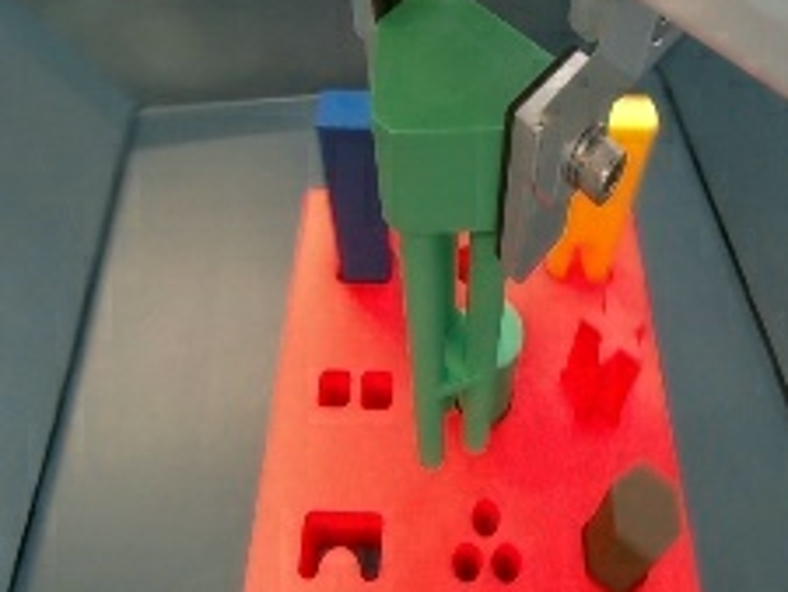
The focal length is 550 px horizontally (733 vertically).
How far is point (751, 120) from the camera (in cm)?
43.6
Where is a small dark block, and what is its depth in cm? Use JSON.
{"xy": [635, 527], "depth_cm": 23.8}
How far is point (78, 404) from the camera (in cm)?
36.6
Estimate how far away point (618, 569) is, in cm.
25.2
